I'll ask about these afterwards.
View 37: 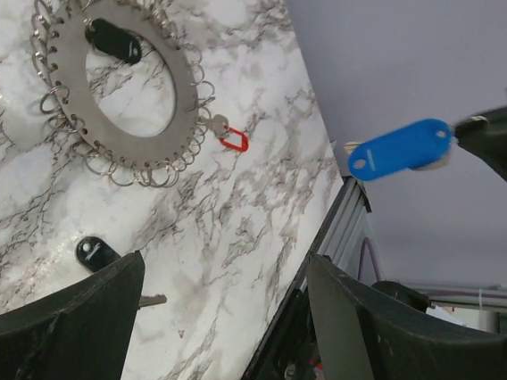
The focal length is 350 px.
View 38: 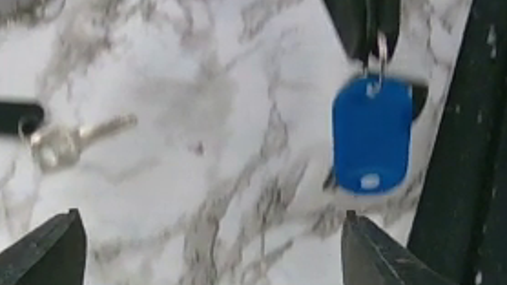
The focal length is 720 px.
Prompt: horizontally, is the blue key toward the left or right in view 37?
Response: right

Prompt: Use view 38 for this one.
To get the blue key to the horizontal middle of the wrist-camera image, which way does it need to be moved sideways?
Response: left

